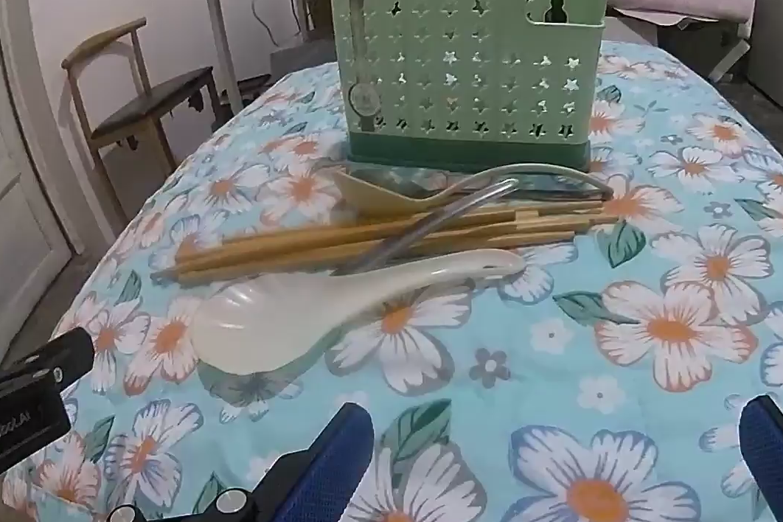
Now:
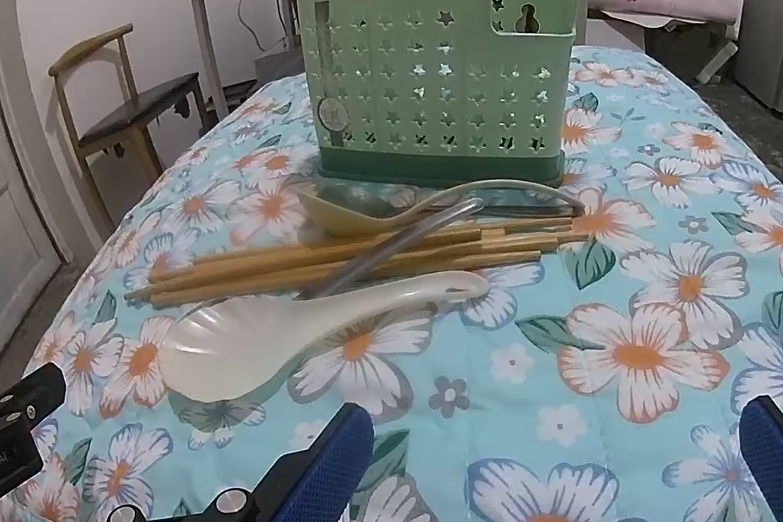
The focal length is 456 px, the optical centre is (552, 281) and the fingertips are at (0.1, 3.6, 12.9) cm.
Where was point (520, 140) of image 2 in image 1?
[550, 127]
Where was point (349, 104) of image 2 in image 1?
[382, 89]
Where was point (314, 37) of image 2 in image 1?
[348, 23]
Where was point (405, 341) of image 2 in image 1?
[444, 315]
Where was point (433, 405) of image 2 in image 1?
[474, 376]
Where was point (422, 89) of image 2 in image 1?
[455, 76]
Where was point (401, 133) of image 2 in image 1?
[433, 118]
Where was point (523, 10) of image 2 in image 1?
[552, 2]
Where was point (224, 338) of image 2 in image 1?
[257, 313]
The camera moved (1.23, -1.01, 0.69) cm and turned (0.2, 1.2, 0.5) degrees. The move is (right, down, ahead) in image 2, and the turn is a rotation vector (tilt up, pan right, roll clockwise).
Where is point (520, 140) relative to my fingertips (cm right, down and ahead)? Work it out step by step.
Same point in image 1: (550, 127)
Lens distortion: too large to triangulate
Depth by eye ~ 27.7 cm
Right of the camera ~ -2.0 cm
Down from the camera ~ -8.9 cm
Offset = (right, down, depth) - fingertips = (-2.0, -8.9, 27.7) - (0.1, 3.6, 12.9) = (-2.1, -12.5, 14.8) cm
Would the fingertips close on that exact spot? no
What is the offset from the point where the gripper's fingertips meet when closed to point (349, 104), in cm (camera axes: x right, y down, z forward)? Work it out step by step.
Same point in image 1: (382, 89)
Lens distortion: too large to triangulate
Depth by eye ~ 26.0 cm
Right of the camera ~ -13.2 cm
Down from the camera ~ -11.6 cm
Offset = (right, down, depth) - fingertips = (-13.2, -11.6, 26.0) - (0.1, 3.6, 12.9) = (-13.3, -15.2, 13.1) cm
Would the fingertips close on that exact spot? no
